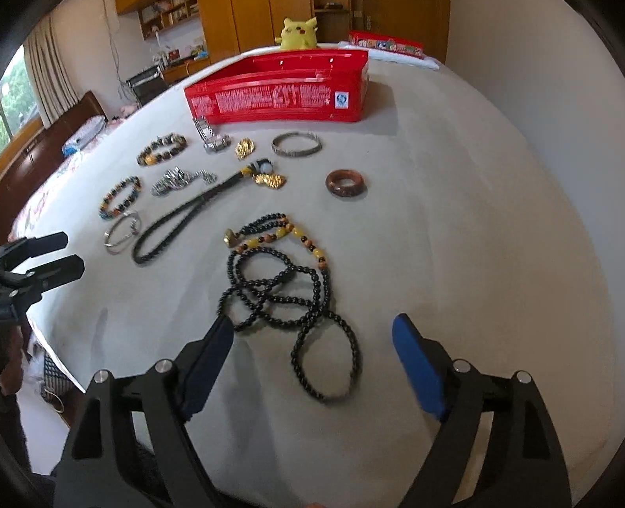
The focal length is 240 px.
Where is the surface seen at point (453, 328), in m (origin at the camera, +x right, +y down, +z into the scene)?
(0.080, 0.042, 0.116)

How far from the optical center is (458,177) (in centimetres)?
19.1

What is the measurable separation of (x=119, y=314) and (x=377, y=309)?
0.587 ft

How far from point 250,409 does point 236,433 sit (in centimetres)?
1.6

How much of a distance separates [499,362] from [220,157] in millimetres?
296

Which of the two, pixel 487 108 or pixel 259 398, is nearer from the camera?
pixel 259 398

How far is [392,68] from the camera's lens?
481 millimetres

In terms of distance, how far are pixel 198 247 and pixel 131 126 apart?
518mm

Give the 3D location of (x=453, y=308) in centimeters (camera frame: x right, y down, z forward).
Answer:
(8.3, 3.2, 12.3)

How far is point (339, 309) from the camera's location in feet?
0.422

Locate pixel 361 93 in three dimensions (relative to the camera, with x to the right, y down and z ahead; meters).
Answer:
(0.058, -0.191, 0.237)

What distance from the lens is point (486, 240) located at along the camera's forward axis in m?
0.148

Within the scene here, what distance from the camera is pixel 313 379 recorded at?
0.354 feet

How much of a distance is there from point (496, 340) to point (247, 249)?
16.9 centimetres

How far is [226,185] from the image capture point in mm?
193

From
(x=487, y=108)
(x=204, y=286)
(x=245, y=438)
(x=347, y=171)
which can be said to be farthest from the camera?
(x=487, y=108)

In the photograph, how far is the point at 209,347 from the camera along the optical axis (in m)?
0.085

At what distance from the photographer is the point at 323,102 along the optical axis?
0.242 meters

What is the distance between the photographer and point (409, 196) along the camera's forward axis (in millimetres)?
177

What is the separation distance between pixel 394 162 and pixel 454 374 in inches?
7.47

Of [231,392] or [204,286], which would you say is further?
[204,286]

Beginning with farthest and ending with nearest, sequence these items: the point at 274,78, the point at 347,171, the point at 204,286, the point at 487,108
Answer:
the point at 487,108 > the point at 274,78 > the point at 347,171 > the point at 204,286
